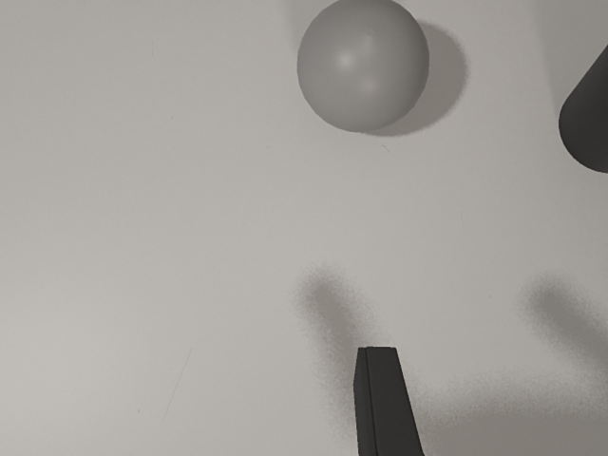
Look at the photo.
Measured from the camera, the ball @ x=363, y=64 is 238 mm away.
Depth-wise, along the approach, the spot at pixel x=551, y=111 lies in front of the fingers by 194 mm.
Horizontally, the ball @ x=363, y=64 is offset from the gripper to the right.
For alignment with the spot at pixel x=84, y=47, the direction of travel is left.
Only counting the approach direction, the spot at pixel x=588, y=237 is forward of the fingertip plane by 143 mm.
